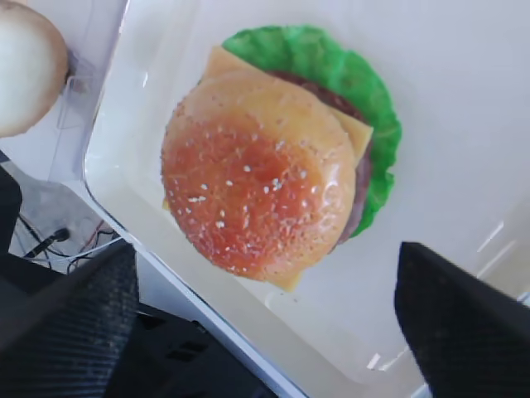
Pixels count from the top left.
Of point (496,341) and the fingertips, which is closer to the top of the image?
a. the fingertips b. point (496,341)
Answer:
a
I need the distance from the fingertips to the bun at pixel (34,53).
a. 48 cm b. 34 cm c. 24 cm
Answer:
c
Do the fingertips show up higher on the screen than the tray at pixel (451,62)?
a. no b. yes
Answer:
a
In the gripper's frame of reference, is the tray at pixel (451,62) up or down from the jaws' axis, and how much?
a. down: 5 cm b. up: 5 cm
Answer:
b
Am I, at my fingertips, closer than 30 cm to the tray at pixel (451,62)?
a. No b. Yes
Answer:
b
